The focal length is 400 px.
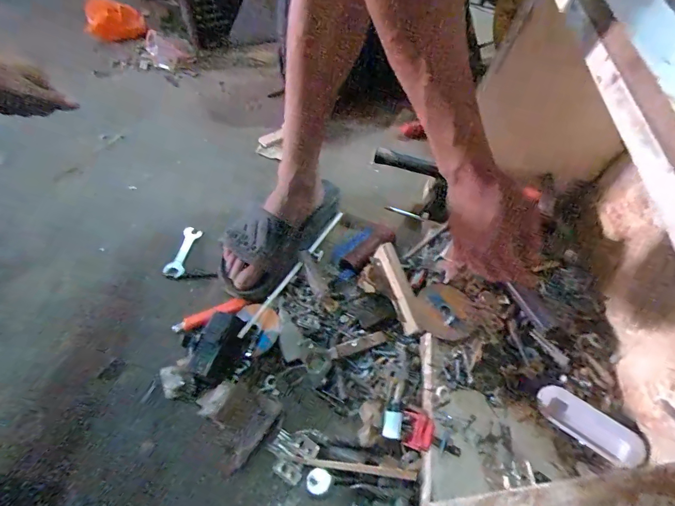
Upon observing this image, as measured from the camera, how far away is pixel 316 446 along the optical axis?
468 millimetres

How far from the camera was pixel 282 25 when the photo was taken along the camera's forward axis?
0.78 meters

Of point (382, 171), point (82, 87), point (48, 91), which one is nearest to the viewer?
point (48, 91)

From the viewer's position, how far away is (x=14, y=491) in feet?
1.42

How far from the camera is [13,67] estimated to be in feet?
1.36

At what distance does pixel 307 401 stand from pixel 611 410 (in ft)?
1.20

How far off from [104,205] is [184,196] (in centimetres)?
17.5

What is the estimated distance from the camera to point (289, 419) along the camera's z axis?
1.594 feet

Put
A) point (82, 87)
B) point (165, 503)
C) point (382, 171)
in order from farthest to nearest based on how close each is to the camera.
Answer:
point (82, 87) > point (382, 171) > point (165, 503)

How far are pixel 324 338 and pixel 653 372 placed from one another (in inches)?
15.19

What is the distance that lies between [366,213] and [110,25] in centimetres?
84.0

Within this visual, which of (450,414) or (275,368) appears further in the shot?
(275,368)

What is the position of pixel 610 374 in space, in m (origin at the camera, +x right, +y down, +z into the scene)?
(0.338, 0.150, 0.492)

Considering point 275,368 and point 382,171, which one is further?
point 382,171

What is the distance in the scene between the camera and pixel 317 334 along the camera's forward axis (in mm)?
547

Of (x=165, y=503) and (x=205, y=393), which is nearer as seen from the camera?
(x=165, y=503)

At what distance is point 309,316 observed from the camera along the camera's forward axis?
22.24 inches

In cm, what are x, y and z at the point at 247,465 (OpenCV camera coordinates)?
(-10.2, 24.3, 45.3)

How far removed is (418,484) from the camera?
0.43m

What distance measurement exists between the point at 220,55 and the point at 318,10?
59.8 centimetres

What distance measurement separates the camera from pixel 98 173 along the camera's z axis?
0.79 m

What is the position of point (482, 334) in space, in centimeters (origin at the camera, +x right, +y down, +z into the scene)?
(18.8, 10.5, 51.4)

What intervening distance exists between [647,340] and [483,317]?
180 millimetres
